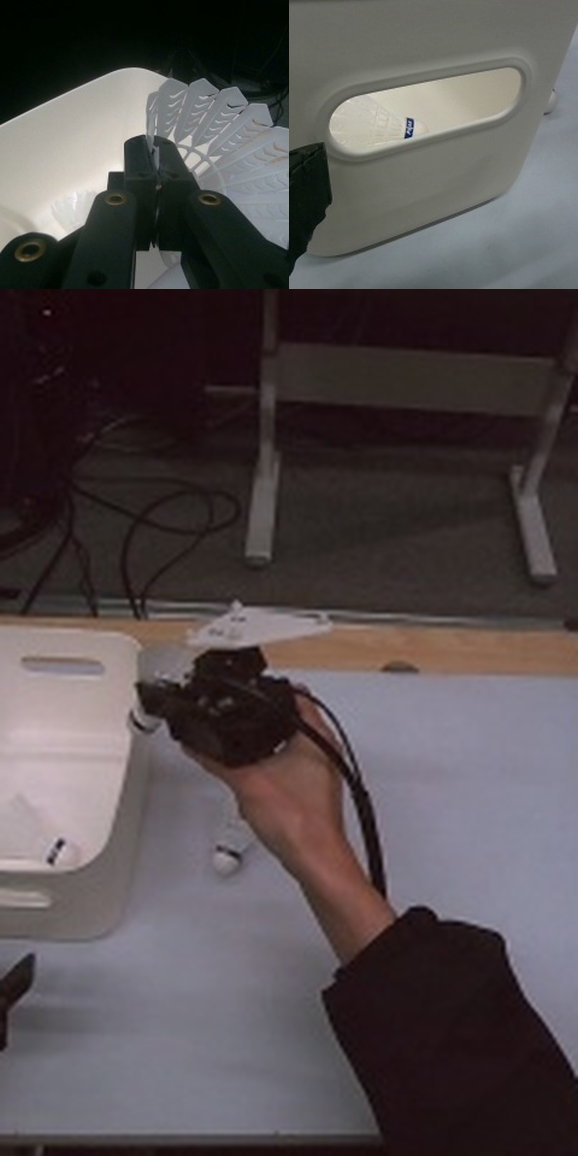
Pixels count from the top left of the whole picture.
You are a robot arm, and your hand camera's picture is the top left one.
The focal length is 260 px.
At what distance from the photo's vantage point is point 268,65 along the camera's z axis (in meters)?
1.402

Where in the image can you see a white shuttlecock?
(234, 151)

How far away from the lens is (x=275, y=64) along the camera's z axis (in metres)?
1.405

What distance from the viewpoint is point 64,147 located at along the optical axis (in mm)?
330

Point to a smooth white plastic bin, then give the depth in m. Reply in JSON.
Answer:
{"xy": [16, 169], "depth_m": 0.297}

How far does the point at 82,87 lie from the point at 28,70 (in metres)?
1.006

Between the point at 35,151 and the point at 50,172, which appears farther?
the point at 50,172

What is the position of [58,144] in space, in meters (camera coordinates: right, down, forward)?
(-0.108, -0.001, 0.321)

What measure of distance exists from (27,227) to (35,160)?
3.77 inches

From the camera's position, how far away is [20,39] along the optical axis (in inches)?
42.10

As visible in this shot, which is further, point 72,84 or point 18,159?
point 72,84

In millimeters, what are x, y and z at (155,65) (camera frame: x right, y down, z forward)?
(66, -480, 1605)

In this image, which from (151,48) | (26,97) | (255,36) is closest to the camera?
(26,97)

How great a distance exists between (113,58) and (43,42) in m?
0.392

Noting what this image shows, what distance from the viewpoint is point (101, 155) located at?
37.9 centimetres

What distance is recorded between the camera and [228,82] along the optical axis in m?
1.498

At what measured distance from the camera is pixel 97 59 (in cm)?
135.4

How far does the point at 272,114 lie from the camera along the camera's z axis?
4.809 feet

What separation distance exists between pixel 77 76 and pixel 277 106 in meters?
1.105
